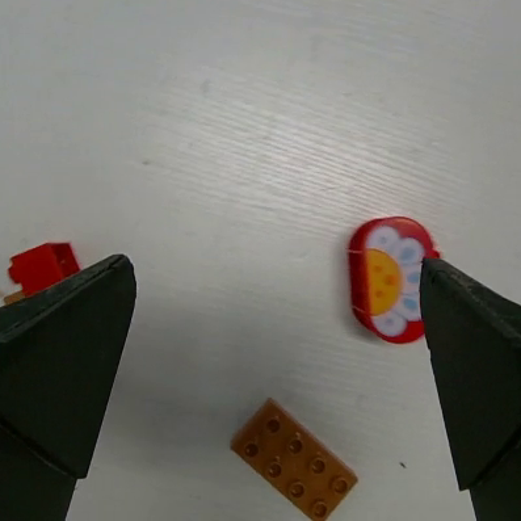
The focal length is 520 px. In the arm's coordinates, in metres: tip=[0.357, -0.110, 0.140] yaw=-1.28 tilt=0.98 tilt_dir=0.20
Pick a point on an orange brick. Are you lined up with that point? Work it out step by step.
Orange brick: at (278, 448)
Going straight down, the gripper lands at: (251, 262)
Gap right in the image ≈ 0.015 m
Gap up in the image ≈ -0.096 m
Image right, in the arm's axes = (cos(yaw), sin(yaw)) = (cos(-1.28), sin(-1.28)) = (0.287, -0.958)
Image up, in the arm's axes = (-sin(yaw), cos(yaw)) = (0.958, 0.287)
Move = gap right × image right + gap up × image up = 0.015 × (0.287, -0.958) + (-0.096) × (0.958, 0.287) = (-0.088, -0.042) m
New position = tip + move = (0.357, -0.110) + (-0.088, -0.042) = (0.269, -0.152) m
Distance to move = √((-0.088)² + (-0.042)²) = 0.098 m
Lined up (within 0.02 m)? 0.098 ≥ 0.02, so no
